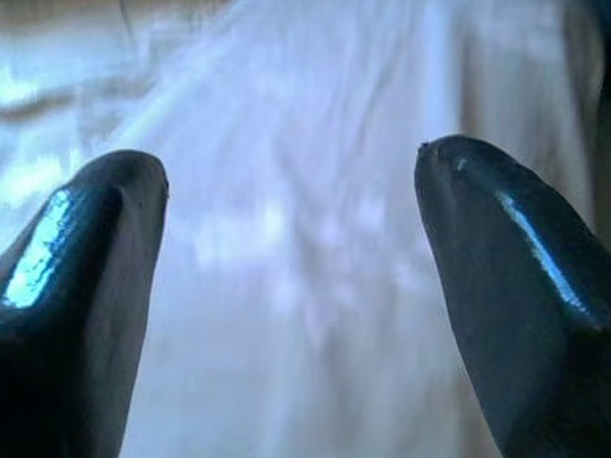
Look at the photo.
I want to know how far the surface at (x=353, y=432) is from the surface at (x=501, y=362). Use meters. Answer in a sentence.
The segment joining the surface at (x=353, y=432) and the surface at (x=501, y=362) has a length of 0.166 m.
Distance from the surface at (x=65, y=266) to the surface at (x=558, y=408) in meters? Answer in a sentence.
Going straight from the surface at (x=558, y=408) to the surface at (x=65, y=266) covers 0.059 m.
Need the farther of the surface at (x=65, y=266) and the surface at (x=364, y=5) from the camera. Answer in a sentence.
Of the surface at (x=65, y=266) and the surface at (x=364, y=5), the camera is farther from the surface at (x=364, y=5).
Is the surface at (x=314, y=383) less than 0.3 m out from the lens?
yes
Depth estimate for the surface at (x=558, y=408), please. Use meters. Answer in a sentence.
In this image, the depth of the surface at (x=558, y=408) is roughly 0.063 m.
